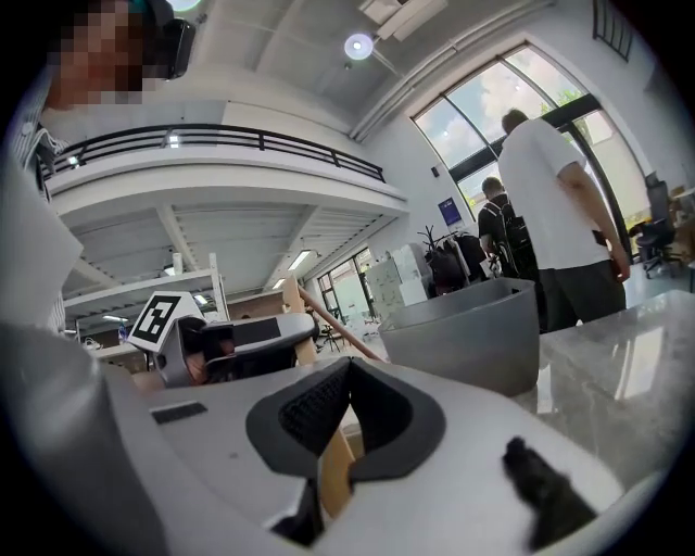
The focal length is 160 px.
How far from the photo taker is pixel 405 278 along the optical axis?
308.3cm

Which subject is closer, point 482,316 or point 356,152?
point 482,316

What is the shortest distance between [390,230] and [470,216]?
68.56 inches

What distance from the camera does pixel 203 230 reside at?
1.96 metres

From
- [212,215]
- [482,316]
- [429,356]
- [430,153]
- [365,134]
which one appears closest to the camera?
[482,316]

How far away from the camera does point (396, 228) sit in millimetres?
3539

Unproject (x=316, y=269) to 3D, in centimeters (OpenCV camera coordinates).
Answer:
(-113.5, -22.3, 529.9)

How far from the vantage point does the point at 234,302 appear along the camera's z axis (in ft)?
14.87

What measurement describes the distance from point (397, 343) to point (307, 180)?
2116mm

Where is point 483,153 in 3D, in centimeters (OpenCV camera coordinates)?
(239.1, -222.2, 204.4)

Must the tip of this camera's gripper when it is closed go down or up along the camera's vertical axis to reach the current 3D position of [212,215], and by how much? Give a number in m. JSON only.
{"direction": "up", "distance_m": 0.896}

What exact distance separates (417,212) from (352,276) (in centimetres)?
276.3

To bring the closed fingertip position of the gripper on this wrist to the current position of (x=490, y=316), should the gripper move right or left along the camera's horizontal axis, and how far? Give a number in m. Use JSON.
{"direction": "right", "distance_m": 0.268}

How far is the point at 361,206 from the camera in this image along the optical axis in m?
2.54

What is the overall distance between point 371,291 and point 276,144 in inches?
135.14

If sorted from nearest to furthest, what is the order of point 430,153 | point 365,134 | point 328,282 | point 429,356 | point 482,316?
1. point 482,316
2. point 429,356
3. point 430,153
4. point 365,134
5. point 328,282

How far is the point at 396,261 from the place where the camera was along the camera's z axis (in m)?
3.19

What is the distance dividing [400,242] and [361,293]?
6.920 feet

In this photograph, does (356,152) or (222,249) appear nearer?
(222,249)

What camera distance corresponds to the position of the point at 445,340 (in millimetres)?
291

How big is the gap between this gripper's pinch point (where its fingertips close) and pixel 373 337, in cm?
467.5

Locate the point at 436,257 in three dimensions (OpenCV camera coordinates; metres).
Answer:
(1.245, -0.275, 2.243)

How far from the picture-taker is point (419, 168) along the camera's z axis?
112.81 inches

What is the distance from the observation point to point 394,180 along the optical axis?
3344 mm

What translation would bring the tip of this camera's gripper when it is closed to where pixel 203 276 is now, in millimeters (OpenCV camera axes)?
(-1174, -55, 945)

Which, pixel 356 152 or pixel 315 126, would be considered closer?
pixel 315 126

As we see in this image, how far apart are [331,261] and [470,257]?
3.90 m
